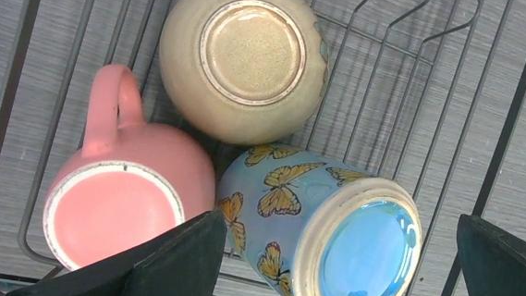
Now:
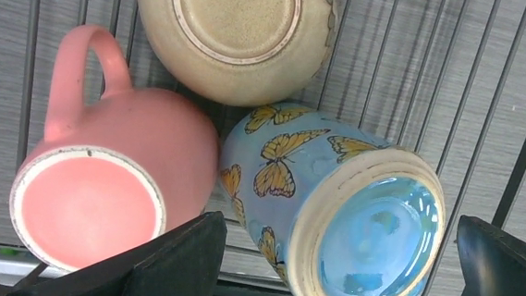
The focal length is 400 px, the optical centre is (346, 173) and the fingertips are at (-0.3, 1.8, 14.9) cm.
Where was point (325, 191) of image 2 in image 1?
[329, 208]
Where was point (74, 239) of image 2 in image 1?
[98, 244]
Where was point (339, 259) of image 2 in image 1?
[336, 270]
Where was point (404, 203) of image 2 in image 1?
[390, 224]
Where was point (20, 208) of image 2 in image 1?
[54, 214]
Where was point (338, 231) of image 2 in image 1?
[336, 245]
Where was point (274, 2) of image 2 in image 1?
[282, 57]
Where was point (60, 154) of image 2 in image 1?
[99, 168]
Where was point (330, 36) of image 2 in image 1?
[323, 88]
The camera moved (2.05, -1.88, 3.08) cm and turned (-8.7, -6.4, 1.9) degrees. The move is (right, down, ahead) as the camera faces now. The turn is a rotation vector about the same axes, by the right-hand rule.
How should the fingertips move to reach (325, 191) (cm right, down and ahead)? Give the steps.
In image 1: (329, 208)
Lens distortion: small
With the camera's turn undone = (329, 208) rotated by (8.7, 6.4, -1.9) degrees = (374, 147)
Parallax in x = 374 − 325 = 49 px
Pixels from centre = 374 − 346 = 28 px
Depth = (focal length × move right − pixels from centre × move ahead) ÷ parallax = (400 × 2.05 − 28 × 3.08) ÷ 49 = (820 − 86.24) ÷ 49 = 733.76 ÷ 49 = 15.0 cm
Right of the camera = (x − centre x) × depth ÷ focal length = (325 − 346) × 15.0 ÷ 400 = -0.8 cm
Down from the camera = (y − centre y) × depth ÷ focal length = (191 − 173) × 15.0 ÷ 400 = 0.7 cm
From the fingertips = (right, down, depth) − fingertips = (-0.8, 0.7, 15.0) − (-0.3, 1.8, 14.9) = (-0.5, -1.1, 0.1) cm
If I closed now, would that point be between the fingertips? maybe
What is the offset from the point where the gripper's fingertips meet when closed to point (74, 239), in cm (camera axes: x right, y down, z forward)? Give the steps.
In image 1: (98, 244)
Lens distortion: small
With the camera's turn undone = (98, 244) rotated by (8.7, 6.4, -1.9) degrees = (161, 187)
Parallax in x = 161 − 74 = 87 px
Pixels from centre = 161 − 346 = -185 px
Depth = (focal length × move right − pixels from centre × move ahead) ÷ parallax = (400 × 2.05 − (-185) × 3.08) ÷ 87 = (820 − (-569.8)) ÷ 87 = 1389.8 ÷ 87 = 16.0 cm
Right of the camera = (x − centre x) × depth ÷ focal length = (74 − 346) × 16.0 ÷ 400 = -10.9 cm
Down from the camera = (y − centre y) × depth ÷ focal length = (239 − 173) × 16.0 ÷ 400 = 2.6 cm
From the fingertips = (right, down, depth) − fingertips = (-10.9, 2.6, 16.0) − (-0.3, 1.8, 14.9) = (-10.6, 0.8, 1.1) cm
If I closed now, would that point be between the fingertips? no
